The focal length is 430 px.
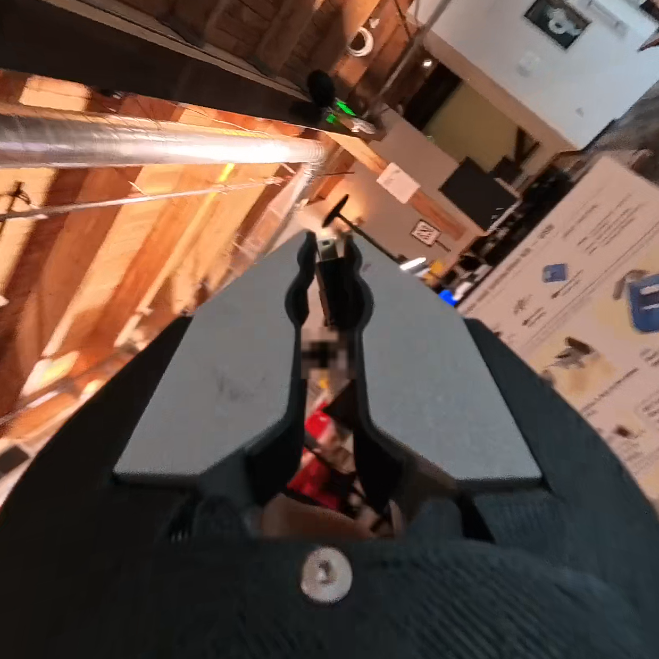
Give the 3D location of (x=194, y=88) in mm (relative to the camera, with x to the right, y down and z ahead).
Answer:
(-654, -1182, 1933)

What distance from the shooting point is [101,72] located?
1346 mm

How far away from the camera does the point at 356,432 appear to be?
0.273 feet

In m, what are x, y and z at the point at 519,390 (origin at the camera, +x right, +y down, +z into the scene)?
(0.035, 0.010, 0.080)

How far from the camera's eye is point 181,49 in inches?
93.44

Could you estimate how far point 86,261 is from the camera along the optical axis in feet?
11.577

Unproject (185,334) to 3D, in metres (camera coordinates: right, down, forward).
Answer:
(-0.030, 0.000, 0.091)

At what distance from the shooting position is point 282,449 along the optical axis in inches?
2.93

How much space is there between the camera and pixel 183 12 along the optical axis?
258.5 centimetres

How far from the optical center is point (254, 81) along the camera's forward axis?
3.170 metres

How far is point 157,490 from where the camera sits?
0.218 feet

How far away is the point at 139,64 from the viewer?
1.654 meters

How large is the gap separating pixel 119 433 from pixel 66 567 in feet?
0.065
